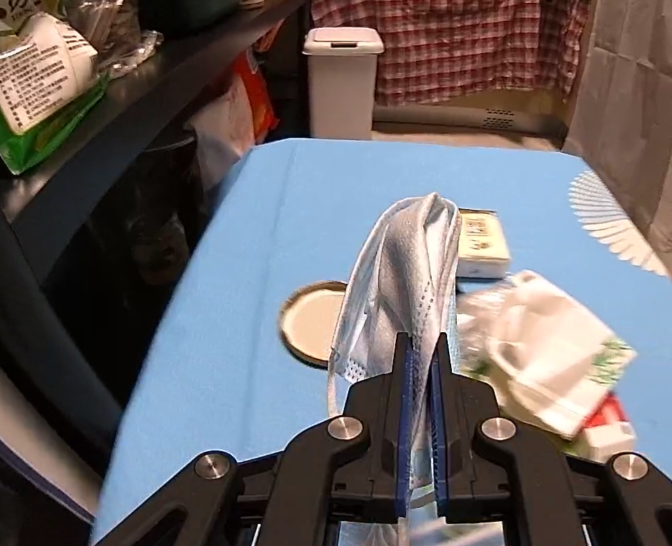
Input: Guess how far pixel x=389, y=400 is from the lens.
Output: 90 mm
Input: Pixel x=496, y=37 — depth?
Output: 1041 mm
Input: How far does pixel x=111, y=196 sit from pixel x=77, y=414?
Output: 353 mm
Input: Camera-to-pixel x=374, y=113 range?
Output: 1309 mm
Input: Please report the distance between the lens and pixel x=77, y=414.
Output: 228 mm
